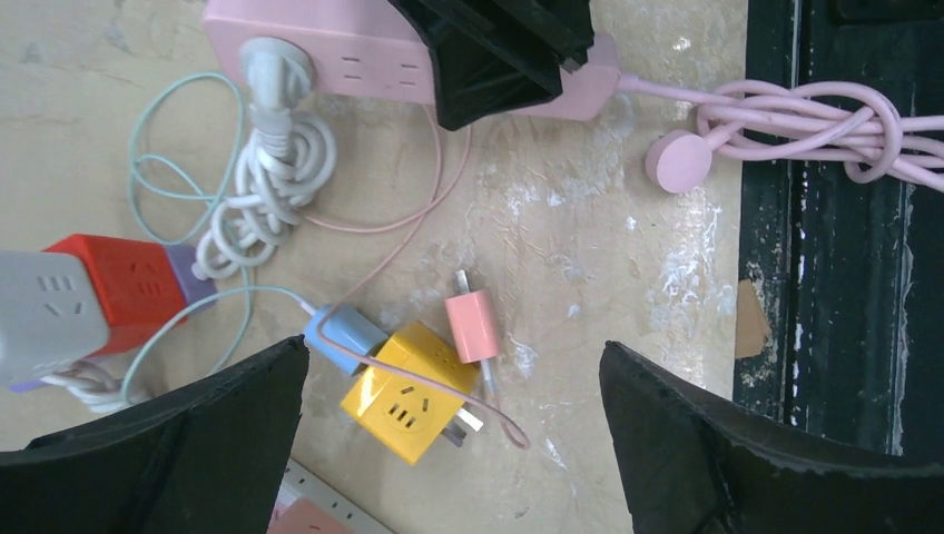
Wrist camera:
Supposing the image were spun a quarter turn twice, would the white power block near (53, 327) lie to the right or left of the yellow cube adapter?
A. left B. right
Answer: B
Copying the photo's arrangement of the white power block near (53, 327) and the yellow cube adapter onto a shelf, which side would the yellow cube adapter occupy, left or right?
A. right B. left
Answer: A
